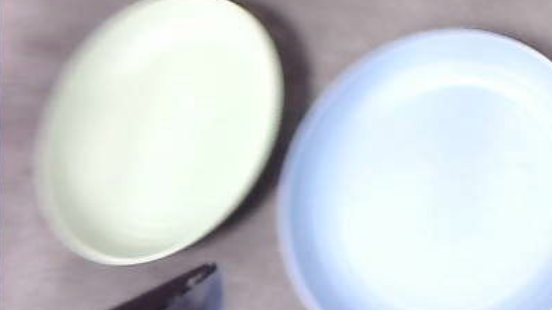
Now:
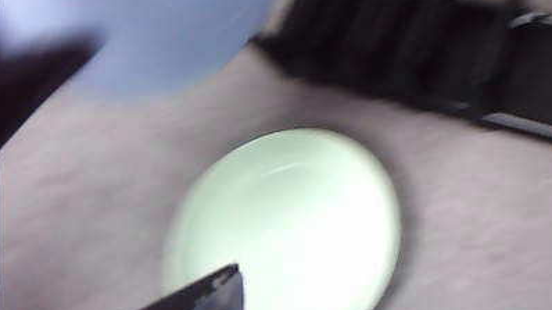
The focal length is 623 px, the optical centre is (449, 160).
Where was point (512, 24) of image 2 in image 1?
out of view
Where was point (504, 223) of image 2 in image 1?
[409, 52]
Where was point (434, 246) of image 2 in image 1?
[335, 96]
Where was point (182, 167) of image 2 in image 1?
[54, 74]
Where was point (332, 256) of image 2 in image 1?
[222, 132]
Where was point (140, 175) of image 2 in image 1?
[12, 93]
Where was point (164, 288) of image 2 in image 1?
[48, 206]
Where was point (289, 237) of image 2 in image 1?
[174, 121]
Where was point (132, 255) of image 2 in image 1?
[12, 178]
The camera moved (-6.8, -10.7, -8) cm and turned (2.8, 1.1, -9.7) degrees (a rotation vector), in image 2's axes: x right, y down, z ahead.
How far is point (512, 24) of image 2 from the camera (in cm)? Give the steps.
Match in image 1: out of view, so can't triangulate
Depth ≈ 53.9 cm
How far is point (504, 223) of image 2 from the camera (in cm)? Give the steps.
Match in image 1: (409, 52)
Lens distortion: small
Corrected for the turn = (409, 52) rotated by (-2.8, -1.1, 9.7) degrees = (413, 77)
Parallax in y = 77 - 223 = -146 px
Pixels from centre = 77 - 160 = -83 px
Depth = (focal length * move down - pixels from centre * move ahead) / parallax = (623 * (-10.7) - (-83) * (-8)) / (-146) = (-6666.1 - 664) / (-146) = -7330.1 / (-146) = 50.2 cm
